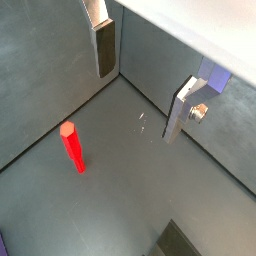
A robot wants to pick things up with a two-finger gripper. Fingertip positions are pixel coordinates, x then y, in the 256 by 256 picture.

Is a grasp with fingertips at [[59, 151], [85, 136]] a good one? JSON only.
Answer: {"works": true}

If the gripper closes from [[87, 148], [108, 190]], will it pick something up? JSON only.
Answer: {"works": false, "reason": "misses"}

